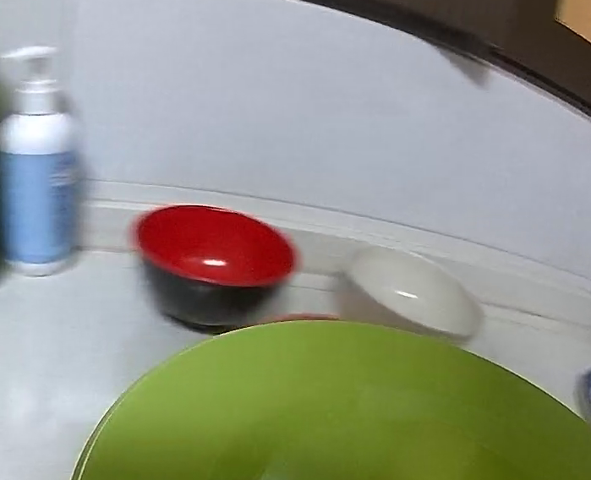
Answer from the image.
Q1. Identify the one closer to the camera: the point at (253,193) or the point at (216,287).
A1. Depth-wise, of the point at (253,193) and the point at (216,287), the nearer is the point at (216,287).

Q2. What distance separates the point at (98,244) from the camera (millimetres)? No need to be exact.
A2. In this image, the depth of the point at (98,244) is roughly 447 mm.

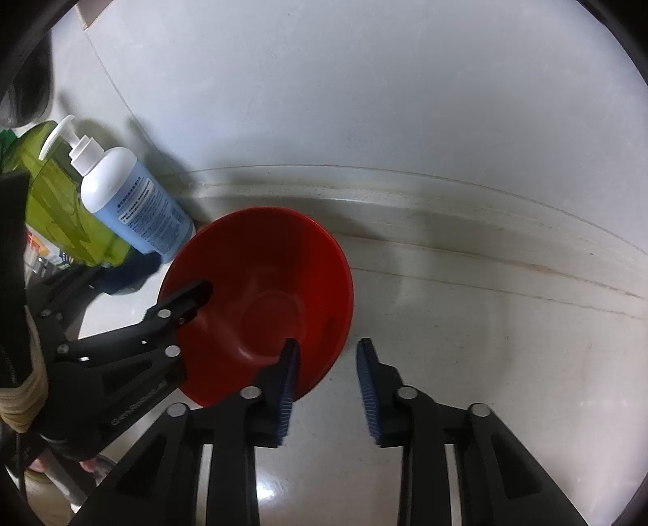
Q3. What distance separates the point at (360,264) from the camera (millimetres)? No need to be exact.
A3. In this image, the depth of the point at (360,264) is roughly 197 mm.

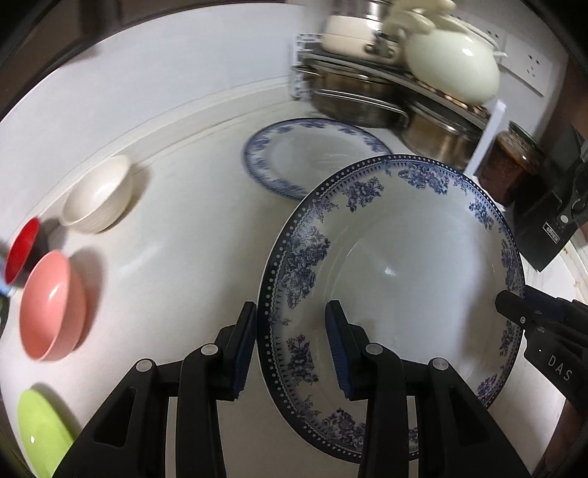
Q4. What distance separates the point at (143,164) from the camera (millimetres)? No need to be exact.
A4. In this image, the depth of the point at (143,164) is roughly 310 mm.

